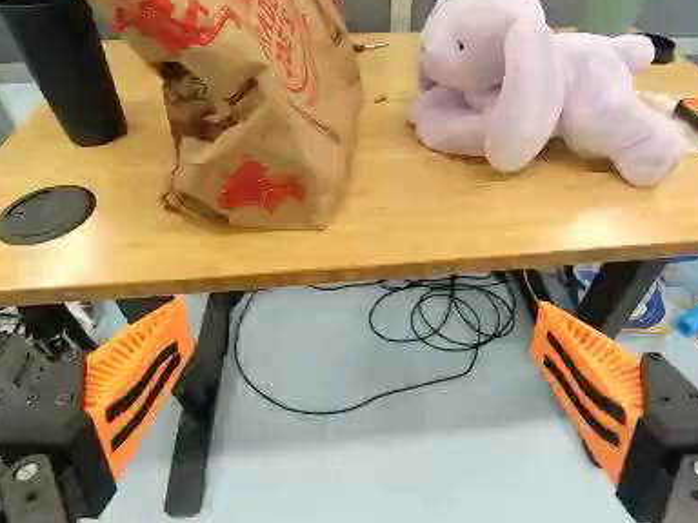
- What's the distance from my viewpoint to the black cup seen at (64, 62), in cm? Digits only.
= 46.6
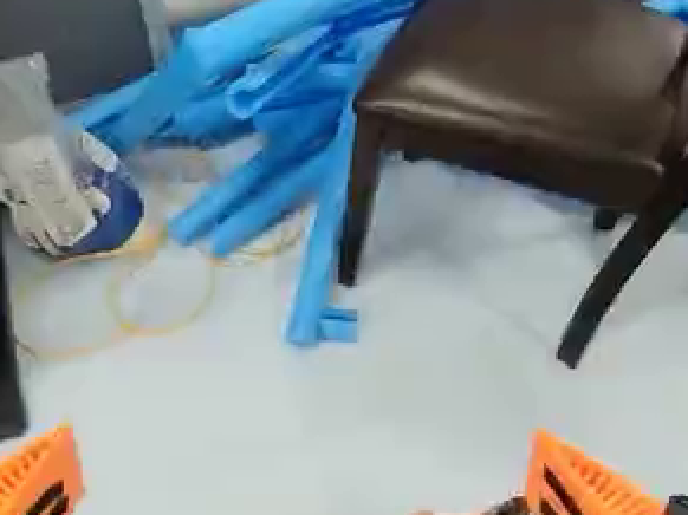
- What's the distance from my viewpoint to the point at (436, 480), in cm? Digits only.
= 88.6
